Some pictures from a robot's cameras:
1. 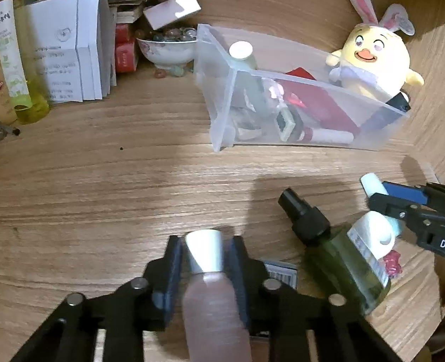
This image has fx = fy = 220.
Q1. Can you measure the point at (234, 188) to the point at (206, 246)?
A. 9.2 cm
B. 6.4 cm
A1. B

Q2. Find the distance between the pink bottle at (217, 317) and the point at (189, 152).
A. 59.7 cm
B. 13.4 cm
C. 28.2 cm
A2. B

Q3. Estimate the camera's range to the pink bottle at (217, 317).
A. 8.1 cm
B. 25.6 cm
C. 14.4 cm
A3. A

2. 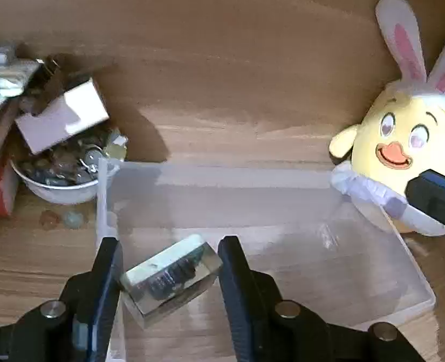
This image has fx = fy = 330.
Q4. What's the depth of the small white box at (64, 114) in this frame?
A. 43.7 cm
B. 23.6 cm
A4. B

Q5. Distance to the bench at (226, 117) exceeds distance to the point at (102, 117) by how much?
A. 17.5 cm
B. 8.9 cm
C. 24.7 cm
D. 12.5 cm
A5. D

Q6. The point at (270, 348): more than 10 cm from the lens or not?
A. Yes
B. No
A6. B

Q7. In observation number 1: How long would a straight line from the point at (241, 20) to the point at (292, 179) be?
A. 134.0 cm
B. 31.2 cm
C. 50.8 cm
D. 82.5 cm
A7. B

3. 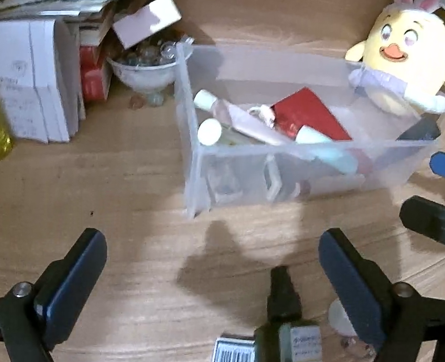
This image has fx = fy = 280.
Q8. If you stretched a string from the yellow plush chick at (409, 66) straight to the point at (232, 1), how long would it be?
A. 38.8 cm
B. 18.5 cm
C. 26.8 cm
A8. C

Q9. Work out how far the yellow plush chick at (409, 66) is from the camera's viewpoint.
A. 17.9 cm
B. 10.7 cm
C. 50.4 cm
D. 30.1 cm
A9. D

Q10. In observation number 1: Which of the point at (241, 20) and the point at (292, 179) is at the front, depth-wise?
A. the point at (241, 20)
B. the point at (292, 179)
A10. B

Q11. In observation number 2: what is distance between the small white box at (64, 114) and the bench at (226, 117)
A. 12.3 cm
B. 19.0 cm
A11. B

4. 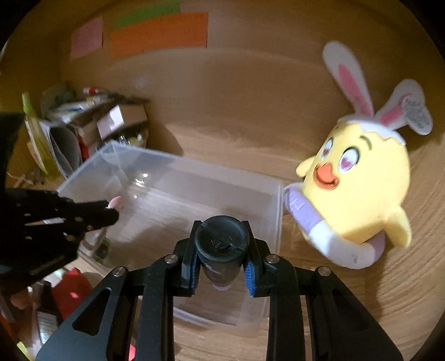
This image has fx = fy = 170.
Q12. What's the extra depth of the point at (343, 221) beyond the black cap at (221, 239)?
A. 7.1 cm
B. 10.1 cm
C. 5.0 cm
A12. C

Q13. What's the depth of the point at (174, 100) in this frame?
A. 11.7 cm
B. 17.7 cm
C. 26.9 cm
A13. C

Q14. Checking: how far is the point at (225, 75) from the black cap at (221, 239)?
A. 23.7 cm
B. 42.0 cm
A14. A

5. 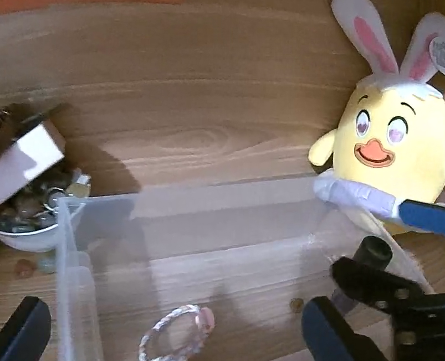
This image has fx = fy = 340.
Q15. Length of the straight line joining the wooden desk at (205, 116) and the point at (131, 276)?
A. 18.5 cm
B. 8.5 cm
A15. A

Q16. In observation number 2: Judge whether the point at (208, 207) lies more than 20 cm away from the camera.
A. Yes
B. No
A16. A

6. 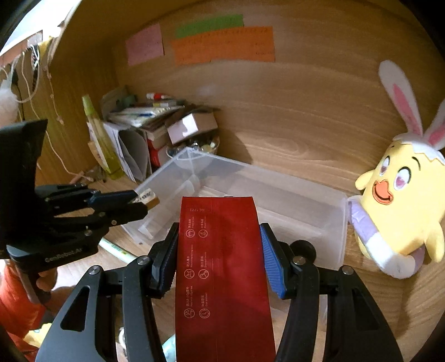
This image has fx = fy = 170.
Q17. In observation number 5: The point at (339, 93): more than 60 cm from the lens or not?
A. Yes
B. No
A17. B

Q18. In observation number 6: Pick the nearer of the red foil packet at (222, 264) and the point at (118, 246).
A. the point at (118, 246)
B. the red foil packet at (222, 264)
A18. B

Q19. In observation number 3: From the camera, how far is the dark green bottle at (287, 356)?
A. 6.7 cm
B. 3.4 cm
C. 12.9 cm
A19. C

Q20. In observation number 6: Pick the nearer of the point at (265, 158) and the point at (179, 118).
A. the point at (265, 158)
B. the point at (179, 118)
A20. B

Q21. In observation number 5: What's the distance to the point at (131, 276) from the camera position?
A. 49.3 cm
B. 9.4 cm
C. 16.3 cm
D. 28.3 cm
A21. D

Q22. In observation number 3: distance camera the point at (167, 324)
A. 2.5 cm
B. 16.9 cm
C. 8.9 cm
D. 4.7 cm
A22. B

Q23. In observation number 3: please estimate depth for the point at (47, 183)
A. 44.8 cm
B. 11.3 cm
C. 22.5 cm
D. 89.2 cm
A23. C

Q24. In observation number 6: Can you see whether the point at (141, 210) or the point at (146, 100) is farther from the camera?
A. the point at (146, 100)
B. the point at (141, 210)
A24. A

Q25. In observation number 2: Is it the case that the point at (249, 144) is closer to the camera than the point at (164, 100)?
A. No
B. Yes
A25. A

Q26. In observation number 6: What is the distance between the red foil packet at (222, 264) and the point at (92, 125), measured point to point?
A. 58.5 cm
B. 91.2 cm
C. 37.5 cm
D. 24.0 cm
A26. C

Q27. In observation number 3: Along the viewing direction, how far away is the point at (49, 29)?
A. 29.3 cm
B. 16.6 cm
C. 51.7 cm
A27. B

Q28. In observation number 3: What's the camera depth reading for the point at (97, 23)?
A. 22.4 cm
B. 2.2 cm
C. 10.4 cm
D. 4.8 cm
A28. A

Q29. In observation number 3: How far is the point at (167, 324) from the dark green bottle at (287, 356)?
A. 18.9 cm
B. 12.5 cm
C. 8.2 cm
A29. C

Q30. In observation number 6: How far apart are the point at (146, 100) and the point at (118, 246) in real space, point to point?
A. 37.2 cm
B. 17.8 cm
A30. A

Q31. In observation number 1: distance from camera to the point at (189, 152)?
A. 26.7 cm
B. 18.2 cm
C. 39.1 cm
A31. B

